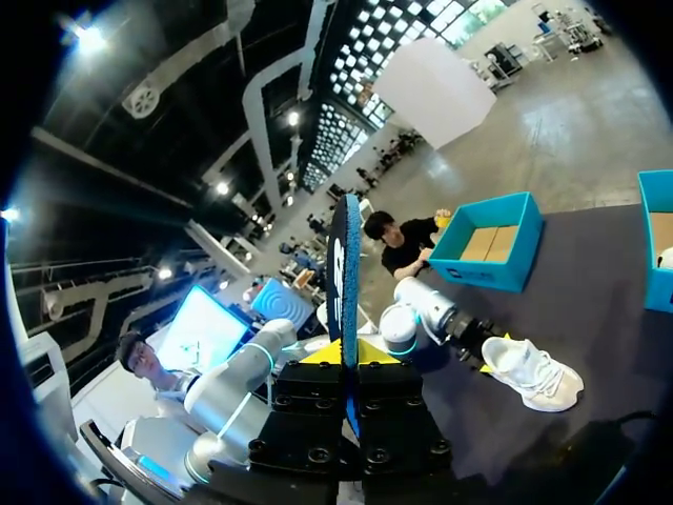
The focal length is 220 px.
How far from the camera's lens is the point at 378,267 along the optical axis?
3765 millimetres

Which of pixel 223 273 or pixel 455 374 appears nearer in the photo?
pixel 455 374

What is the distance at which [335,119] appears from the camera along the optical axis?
645.1cm

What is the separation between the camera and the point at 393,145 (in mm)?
6577

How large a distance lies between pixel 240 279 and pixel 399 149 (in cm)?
649.7

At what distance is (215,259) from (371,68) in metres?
7.393

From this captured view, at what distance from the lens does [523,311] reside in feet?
1.527

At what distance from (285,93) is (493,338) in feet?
23.165

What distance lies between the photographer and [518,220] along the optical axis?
63.7 cm

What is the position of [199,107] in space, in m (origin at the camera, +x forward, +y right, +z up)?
(3.203, -3.414, 3.390)

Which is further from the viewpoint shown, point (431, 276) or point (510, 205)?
point (431, 276)

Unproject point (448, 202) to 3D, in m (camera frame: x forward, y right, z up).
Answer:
(3.152, 1.520, 0.879)

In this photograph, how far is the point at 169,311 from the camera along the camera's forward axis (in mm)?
4770

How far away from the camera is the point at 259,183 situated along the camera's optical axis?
6737 millimetres

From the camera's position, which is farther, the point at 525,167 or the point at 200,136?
the point at 200,136

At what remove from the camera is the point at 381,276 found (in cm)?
346.6

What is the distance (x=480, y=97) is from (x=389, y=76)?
2.482 meters
